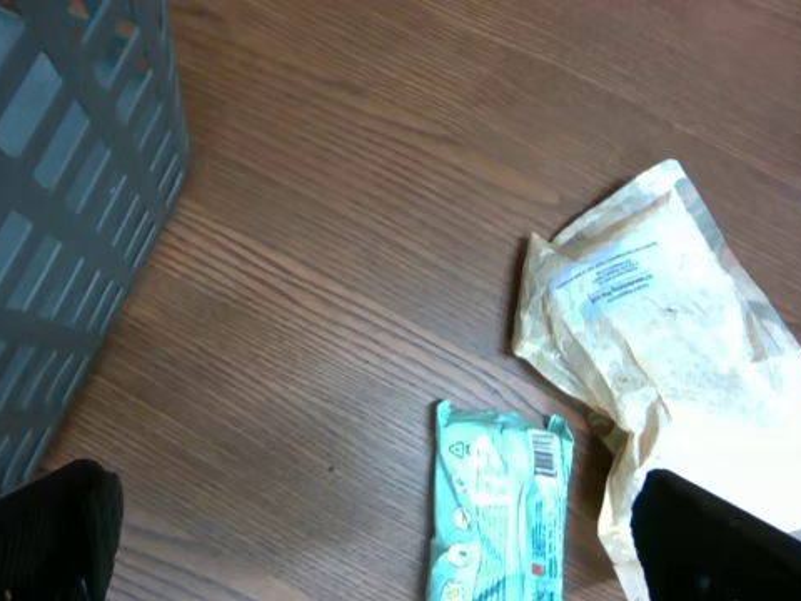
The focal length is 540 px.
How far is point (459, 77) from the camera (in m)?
0.37
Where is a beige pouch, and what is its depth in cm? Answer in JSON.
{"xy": [653, 333], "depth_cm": 29.1}
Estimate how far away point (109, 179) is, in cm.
20.9
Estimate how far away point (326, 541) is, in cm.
30.0
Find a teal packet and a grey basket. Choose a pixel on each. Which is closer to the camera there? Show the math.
Teal packet: pixel (504, 459), depth: about 29.6 cm
Grey basket: pixel (10, 132), depth: about 13.8 cm
Comparison: 13.8 < 29.6
Answer: grey basket
